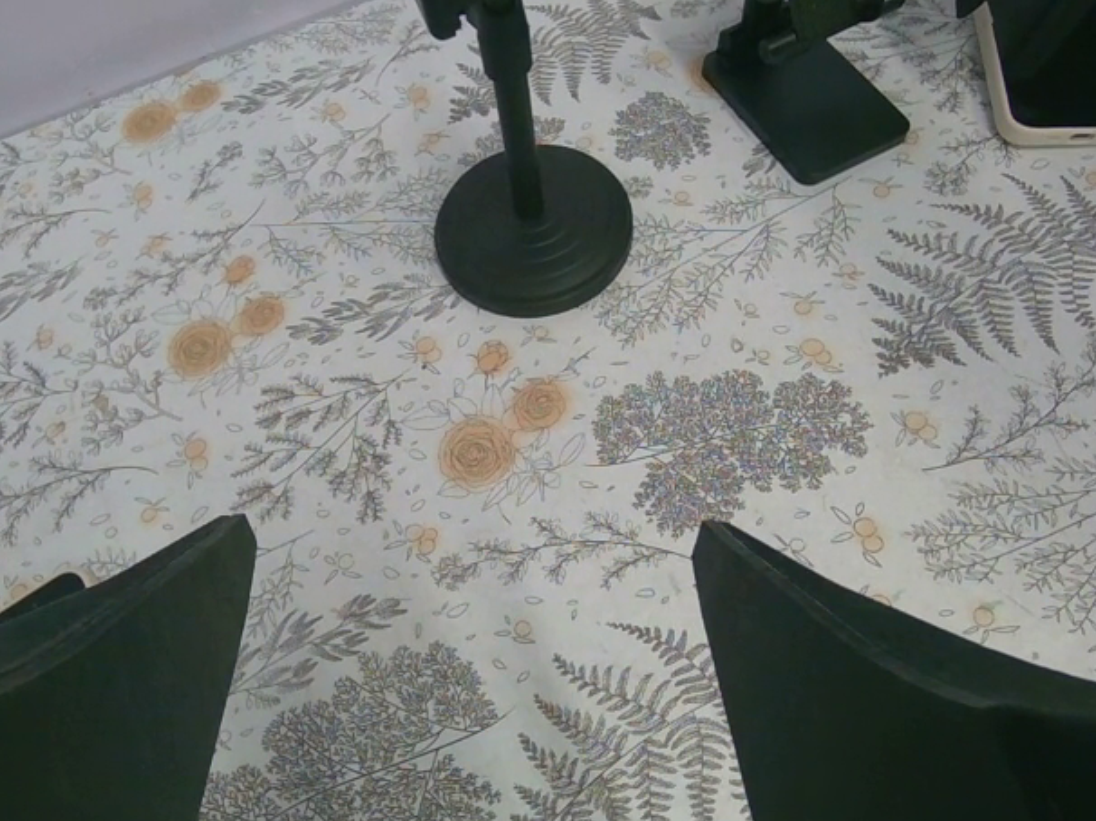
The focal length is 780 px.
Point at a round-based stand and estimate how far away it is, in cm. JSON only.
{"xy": [530, 266], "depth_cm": 42.3}
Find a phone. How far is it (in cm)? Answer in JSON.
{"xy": [1073, 98], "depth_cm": 41.9}
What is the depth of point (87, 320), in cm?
47.6
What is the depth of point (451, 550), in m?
0.380
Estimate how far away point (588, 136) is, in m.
0.474
